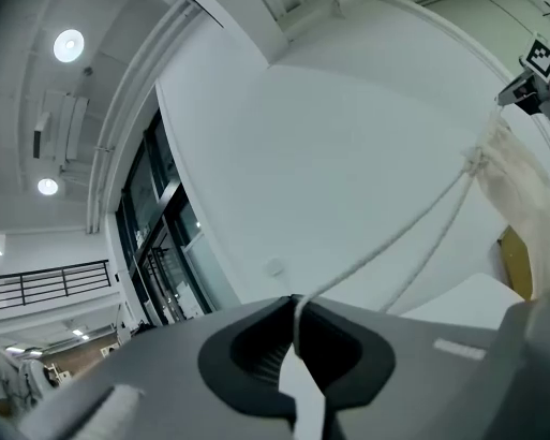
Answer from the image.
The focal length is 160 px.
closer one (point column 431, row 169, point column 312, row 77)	point column 431, row 169
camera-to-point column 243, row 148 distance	40.8 inches
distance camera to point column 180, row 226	83.2 inches
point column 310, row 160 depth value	32.5 inches
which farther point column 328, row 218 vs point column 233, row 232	point column 233, row 232
